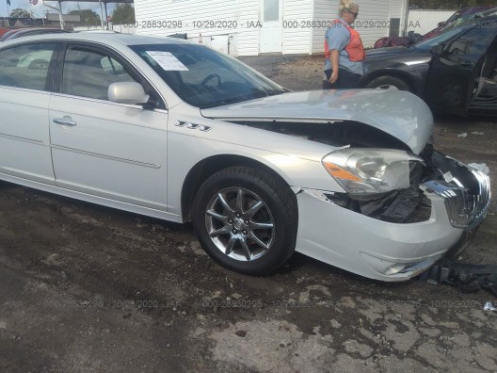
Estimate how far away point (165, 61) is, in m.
3.631
